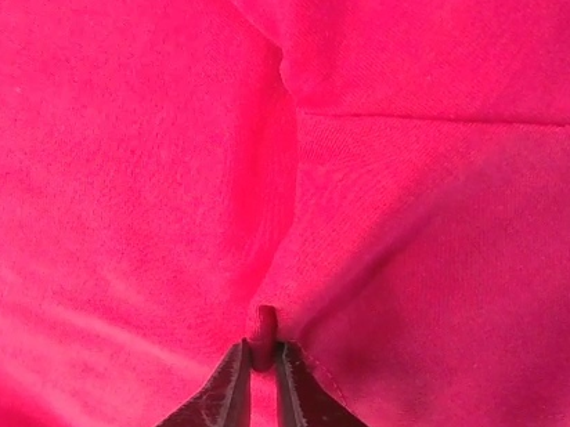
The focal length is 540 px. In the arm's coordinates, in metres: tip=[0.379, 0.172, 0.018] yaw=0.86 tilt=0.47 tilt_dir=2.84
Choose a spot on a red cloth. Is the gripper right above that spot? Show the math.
Red cloth: at (435, 154)
Going straight down, the gripper lands at: (261, 358)
Gap right in the image: about 0.039 m
Gap up in the image: about 0.057 m
Image right, in the arm's axes = (cos(yaw), sin(yaw)) = (cos(0.86), sin(0.86)) = (0.652, 0.758)
Image up, in the arm's axes = (-sin(yaw), cos(yaw)) = (-0.758, 0.652)
Move = gap right * image right + gap up * image up = 0.039 * (0.652, 0.758) + 0.057 * (-0.758, 0.652) = (-0.018, 0.067) m
Goal = tip + move = (0.379, 0.172) + (-0.018, 0.067) = (0.361, 0.239) m
Length of the move = sqrt((-0.018)^2 + 0.067^2) = 0.069 m
Lined up (within 0.02 m)? 0.069 >= 0.02, so no
